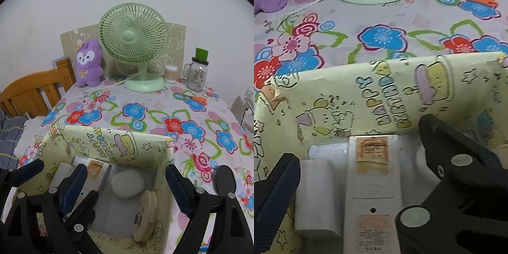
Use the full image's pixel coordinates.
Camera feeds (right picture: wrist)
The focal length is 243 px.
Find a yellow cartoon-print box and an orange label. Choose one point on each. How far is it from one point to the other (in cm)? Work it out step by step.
Yellow cartoon-print box: at (396, 89), depth ≈ 18.7 cm
Orange label: at (373, 153), depth ≈ 19.9 cm
Gap in the image plane ≈ 5.7 cm
Depth gap = 19.9 - 18.7 = 1.2 cm
Straight-line distance = sqrt(gap in the image plane^2 + depth gap^2) = sqrt(5.7^2 + 1.2^2) = 5.8 cm
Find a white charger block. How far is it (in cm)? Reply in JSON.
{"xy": [318, 196], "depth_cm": 15.5}
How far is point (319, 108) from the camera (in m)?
0.189
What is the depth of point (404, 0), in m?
0.451
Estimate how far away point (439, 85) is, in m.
0.188
